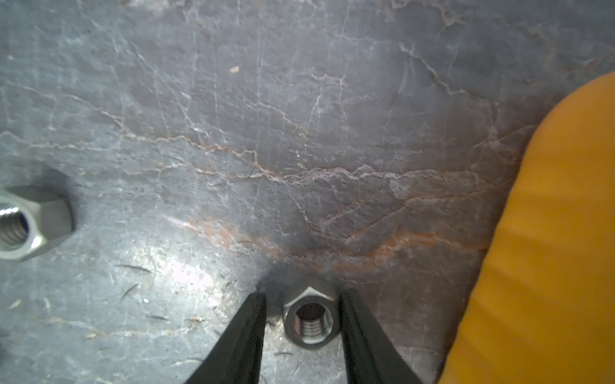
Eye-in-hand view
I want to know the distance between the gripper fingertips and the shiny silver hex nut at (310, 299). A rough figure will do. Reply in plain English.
The fingertips are 9 millimetres from the shiny silver hex nut at (310, 299).
